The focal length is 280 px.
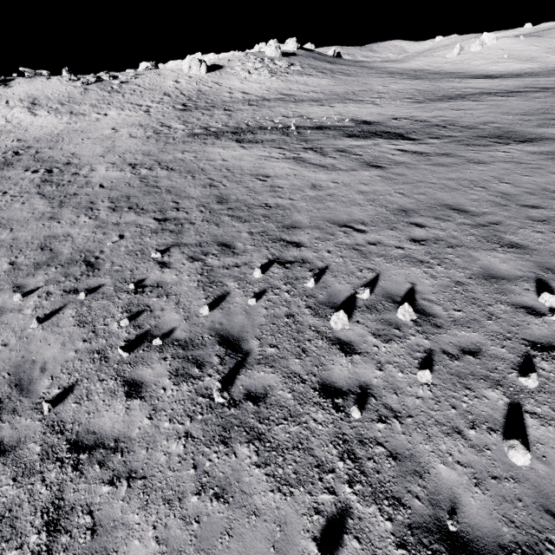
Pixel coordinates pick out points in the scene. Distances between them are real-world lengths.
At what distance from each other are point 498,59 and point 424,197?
3016 inches

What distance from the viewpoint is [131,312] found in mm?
6840

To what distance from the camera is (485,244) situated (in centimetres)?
799

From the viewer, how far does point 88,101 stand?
35.7 metres

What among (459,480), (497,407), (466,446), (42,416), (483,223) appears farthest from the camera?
(483,223)

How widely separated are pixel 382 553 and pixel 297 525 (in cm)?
102

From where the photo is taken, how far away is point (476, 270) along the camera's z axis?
7.13 m

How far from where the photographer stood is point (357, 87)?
40.0 meters

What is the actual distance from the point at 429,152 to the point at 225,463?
17.5m

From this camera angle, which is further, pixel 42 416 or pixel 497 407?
pixel 42 416

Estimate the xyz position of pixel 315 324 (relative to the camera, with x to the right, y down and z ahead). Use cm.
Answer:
(83, 104, 608)

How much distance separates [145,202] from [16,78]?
50.3 m

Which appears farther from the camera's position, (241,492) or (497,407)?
(497,407)

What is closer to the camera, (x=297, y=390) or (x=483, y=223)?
(x=297, y=390)

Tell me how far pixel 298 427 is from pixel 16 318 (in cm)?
750

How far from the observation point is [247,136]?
72.3 feet

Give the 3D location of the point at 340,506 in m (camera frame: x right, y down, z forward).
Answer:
(0.81, 2.96, 3.59)

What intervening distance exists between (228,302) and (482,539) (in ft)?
18.6

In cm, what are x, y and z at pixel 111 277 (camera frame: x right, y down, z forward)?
(-483, 1, 807)

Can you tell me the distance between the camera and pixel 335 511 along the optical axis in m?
3.56

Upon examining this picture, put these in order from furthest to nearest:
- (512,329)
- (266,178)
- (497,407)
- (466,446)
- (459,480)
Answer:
(266,178)
(512,329)
(497,407)
(466,446)
(459,480)

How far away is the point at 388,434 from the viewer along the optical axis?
4219 mm

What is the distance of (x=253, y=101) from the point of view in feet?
116
